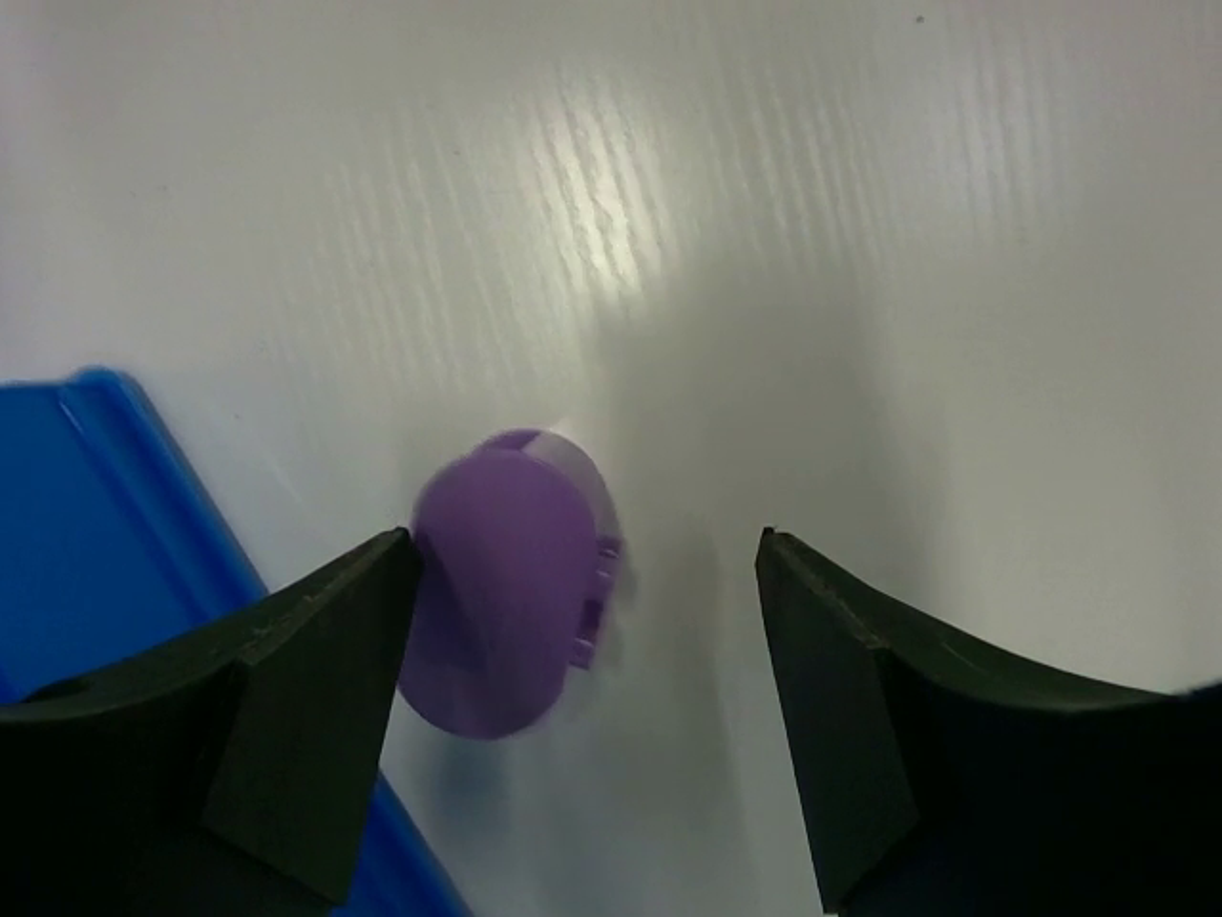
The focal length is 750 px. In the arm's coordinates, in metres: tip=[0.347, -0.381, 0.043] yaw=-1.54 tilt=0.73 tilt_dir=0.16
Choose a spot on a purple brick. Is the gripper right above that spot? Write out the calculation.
Purple brick: at (501, 612)
Spot straight below the gripper: (584, 552)
Error right in the picture ≈ -0.016 m
Error up in the picture ≈ -0.013 m
Picture right, in the arm's axes = (cos(yaw), sin(yaw)) = (cos(-1.54), sin(-1.54)) = (0.031, -1.000)
Picture up, in the arm's axes = (-sin(yaw), cos(yaw)) = (1.000, 0.031)
Move = error right × picture right + error up × picture up = -0.016 × (0.031, -1.000) + (-0.013) × (1.000, 0.031) = (-0.013, 0.016) m
Goal = tip + move = (0.347, -0.381) + (-0.013, 0.016) = (0.334, -0.365) m
Distance to move = √((-0.013)² + 0.016²) = 0.021 m
Lined up (within 0.02 m)? 0.021 ≥ 0.02, so no
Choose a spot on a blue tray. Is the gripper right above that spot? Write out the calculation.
Blue tray: at (96, 554)
Spot straight below the gripper: (584, 552)
Error right in the picture ≈ -0.104 m
Error up in the picture ≈ -0.002 m
Picture right, in the arm's axes = (cos(yaw), sin(yaw)) = (cos(-1.54), sin(-1.54)) = (0.031, -1.000)
Picture up, in the arm's axes = (-sin(yaw), cos(yaw)) = (1.000, 0.031)
Move = error right × picture right + error up × picture up = -0.104 × (0.031, -1.000) + (-0.002) × (1.000, 0.031) = (-0.005, 0.104) m
Goal = tip + move = (0.347, -0.381) + (-0.005, 0.104) = (0.342, -0.277) m
Distance to move = √((-0.005)² + 0.104²) = 0.104 m
Lined up (within 0.02 m)? 0.104 ≥ 0.02, so no
